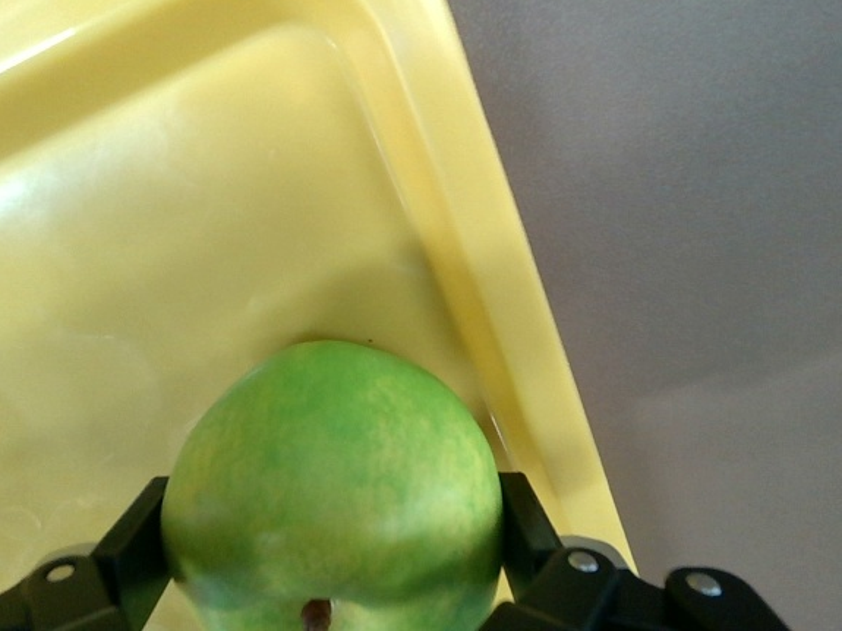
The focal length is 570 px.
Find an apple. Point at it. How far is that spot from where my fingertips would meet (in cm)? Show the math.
Where the fingertips would meet: pixel (339, 488), depth ≈ 16.4 cm
Apple: pixel (334, 485), depth ≈ 11.1 cm
Ahead = object depth - fingertip depth = 11.1 - 16.4 = -5.3 cm
Right of the fingertips ≈ 0.3 cm
Down from the fingertips ≈ -2.0 cm
Straight-line distance = √(ahead² + right² + down²) = √((-5.3)² + 0.3² + (-2.0)²) = 5.7 cm
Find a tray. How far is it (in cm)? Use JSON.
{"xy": [198, 179], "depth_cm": 14.4}
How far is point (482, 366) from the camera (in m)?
0.151
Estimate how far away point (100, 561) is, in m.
0.113
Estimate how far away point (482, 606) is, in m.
0.122
